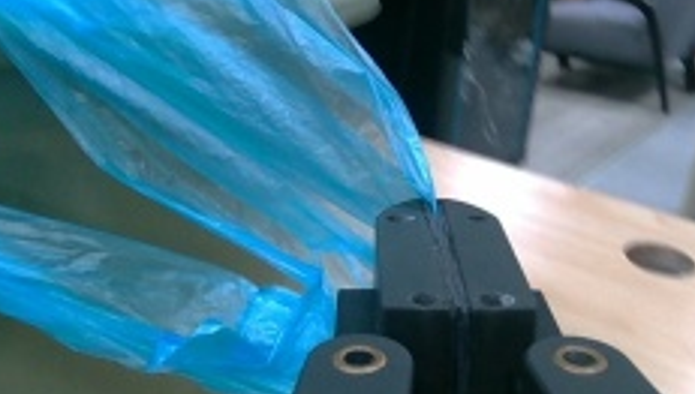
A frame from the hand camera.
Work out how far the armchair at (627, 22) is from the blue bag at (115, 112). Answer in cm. 341.6 cm
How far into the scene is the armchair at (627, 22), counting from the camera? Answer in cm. 312.5 cm
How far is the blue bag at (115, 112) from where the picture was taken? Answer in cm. 12.1 cm
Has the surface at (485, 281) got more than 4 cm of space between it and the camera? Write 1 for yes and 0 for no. 1
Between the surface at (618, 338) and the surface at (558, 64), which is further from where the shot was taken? the surface at (558, 64)
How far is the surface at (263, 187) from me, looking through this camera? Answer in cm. 12.6 cm
